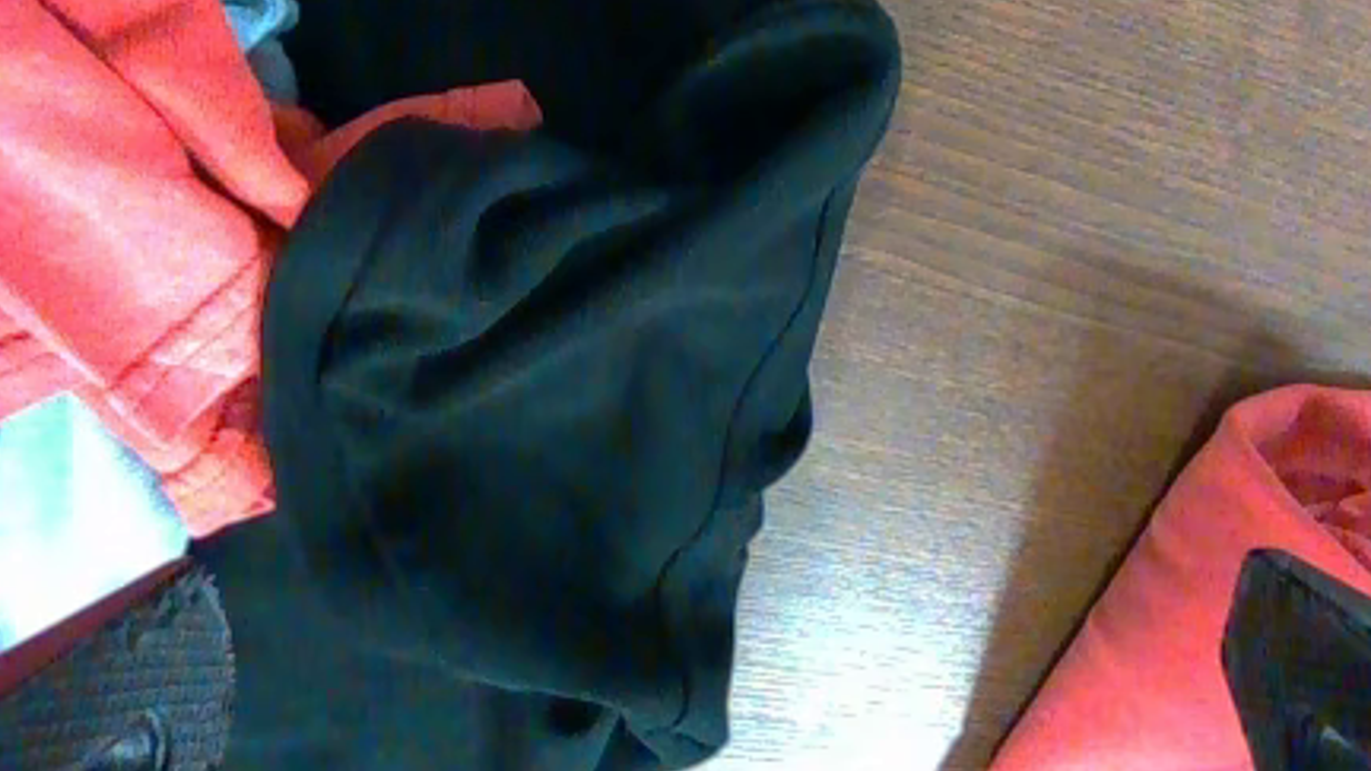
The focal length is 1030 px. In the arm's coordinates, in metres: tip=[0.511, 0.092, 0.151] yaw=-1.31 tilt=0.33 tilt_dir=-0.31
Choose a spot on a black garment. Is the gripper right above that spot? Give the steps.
Black garment: at (544, 245)
Spot straight below the gripper: (628, 322)
Offset right in the picture ≈ -0.016 m
Offset up in the picture ≈ 0.017 m
Picture right, in the arm's axes = (cos(yaw), sin(yaw)) = (cos(-1.31), sin(-1.31)) = (0.258, -0.966)
Picture up, in the arm's axes = (-sin(yaw), cos(yaw)) = (0.966, 0.258)
Move = offset right × picture right + offset up × picture up = -0.016 × (0.258, -0.966) + 0.017 × (0.966, 0.258) = (0.012, 0.020) m
Goal = tip + move = (0.511, 0.092) + (0.012, 0.020) = (0.523, 0.112) m
Length of the move = √(0.012² + 0.020²) = 0.023 m
Lined up (within 0.02 m)? 0.023 ≥ 0.02, so no
